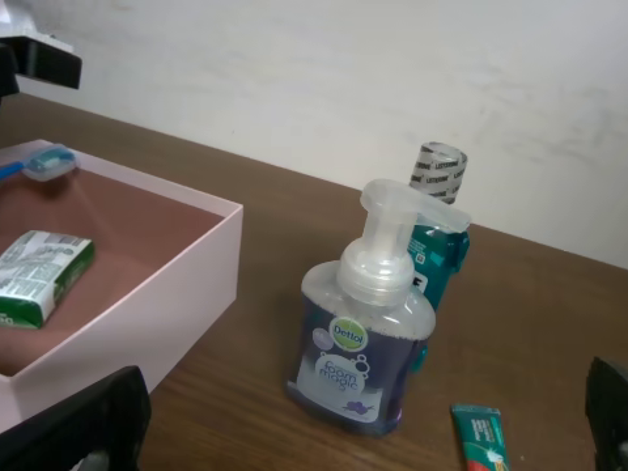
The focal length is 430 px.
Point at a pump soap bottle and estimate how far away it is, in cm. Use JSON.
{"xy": [370, 318], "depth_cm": 23.6}
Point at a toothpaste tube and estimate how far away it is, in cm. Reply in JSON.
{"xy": [475, 419], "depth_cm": 29.8}
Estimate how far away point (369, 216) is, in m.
0.229
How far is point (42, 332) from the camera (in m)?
0.297
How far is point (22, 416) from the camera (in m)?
0.173
